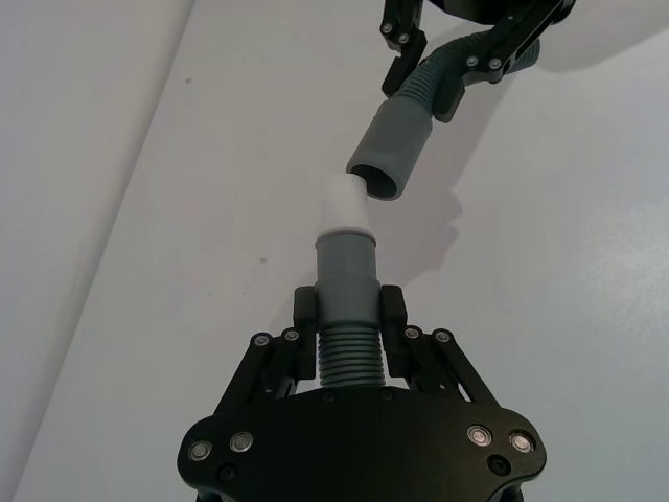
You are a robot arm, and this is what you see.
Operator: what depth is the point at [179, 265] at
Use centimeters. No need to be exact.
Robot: Around 31 centimeters
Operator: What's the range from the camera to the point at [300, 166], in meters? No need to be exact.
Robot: Around 0.35 meters
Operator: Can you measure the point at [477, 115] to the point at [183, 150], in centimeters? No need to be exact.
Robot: Around 27 centimeters
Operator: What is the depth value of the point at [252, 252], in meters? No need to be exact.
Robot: Around 0.31 meters
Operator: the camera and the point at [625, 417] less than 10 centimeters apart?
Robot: No
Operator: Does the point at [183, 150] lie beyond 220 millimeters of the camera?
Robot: Yes
